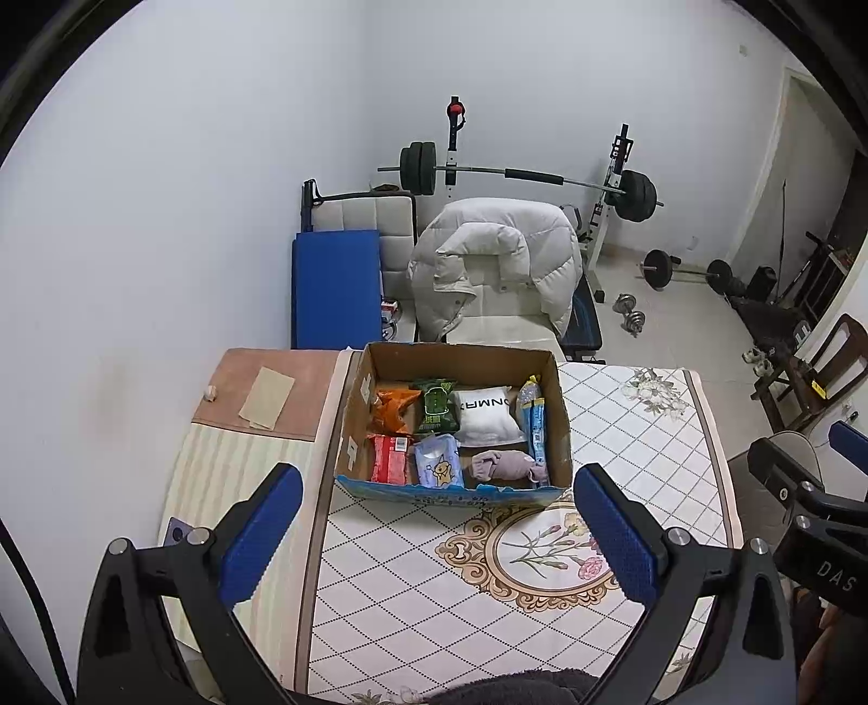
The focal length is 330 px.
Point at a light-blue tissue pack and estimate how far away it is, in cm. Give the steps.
Pixel: (439, 469)
Opposite edges: (415, 465), (460, 459)
Span in the image = √((460 − 415)² + (465 − 459)²) = 45 px
True span ≈ 7.3 cm
Depth = focal length × true span / span in the image = 330 × 7.3 / 45 = 53.5 cm
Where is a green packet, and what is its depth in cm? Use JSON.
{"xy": [434, 407], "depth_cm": 56.3}
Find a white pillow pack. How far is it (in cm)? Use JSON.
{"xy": [486, 415], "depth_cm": 54.0}
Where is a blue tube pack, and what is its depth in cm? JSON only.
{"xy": [535, 426], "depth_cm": 52.3}
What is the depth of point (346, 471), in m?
0.478
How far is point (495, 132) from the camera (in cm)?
161.8
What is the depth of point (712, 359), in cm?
161.1
